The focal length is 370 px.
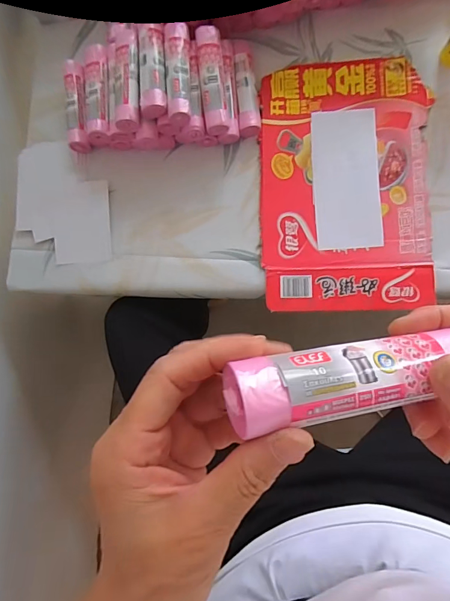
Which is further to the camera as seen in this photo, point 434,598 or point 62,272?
point 62,272

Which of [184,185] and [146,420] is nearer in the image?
[146,420]

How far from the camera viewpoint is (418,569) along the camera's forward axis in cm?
27.0

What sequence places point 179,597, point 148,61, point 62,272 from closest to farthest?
point 179,597
point 148,61
point 62,272

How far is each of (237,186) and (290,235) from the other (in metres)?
0.095

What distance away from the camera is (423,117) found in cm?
45.8

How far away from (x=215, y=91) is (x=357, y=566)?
19.10 inches

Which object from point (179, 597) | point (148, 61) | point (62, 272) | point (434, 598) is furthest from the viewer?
point (62, 272)

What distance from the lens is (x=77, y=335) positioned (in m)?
0.732

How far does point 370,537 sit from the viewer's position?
29.4 cm

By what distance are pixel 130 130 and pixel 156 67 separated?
0.077 m

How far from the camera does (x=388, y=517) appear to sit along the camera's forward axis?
0.311m

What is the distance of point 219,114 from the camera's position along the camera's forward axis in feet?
1.446

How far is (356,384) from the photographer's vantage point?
15.2 centimetres

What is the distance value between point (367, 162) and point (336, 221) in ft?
0.270

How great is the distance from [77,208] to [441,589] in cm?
52.5

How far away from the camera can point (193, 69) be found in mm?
451

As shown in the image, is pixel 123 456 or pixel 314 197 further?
pixel 314 197

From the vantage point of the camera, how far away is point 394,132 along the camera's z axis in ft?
1.518

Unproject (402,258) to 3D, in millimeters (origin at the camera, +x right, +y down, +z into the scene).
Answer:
(211, -51, 446)

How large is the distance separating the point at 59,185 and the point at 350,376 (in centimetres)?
47.7

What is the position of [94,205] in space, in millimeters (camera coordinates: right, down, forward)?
(-172, -125, 493)

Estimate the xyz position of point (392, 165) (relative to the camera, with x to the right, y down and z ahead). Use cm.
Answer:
(20.6, -16.6, 45.9)
